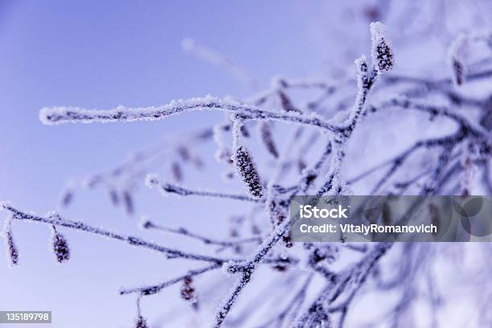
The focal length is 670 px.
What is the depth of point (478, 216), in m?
0.43
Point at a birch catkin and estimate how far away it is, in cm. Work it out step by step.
Location: (246, 166)
Endpoints: (234, 122), (257, 198)
Size in pixels = √((257 - 234)² + (198 - 122)²) = 79 px
Actual size ≈ 3.1 cm
Distance from the camera = focal length × actual size / size in pixels = 670 × 3.1 / 79 = 26.3 cm
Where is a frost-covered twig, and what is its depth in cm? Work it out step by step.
Location: (193, 192)
Endpoints: (145, 182), (260, 202)
Size in pixels = √((260 - 145)² + (202 - 182)²) = 117 px
Actual size ≈ 5.8 cm
Distance from the camera = focal length × actual size / size in pixels = 670 × 5.8 / 117 = 33.2 cm
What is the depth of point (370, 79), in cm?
28.0
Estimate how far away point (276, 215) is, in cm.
31.3
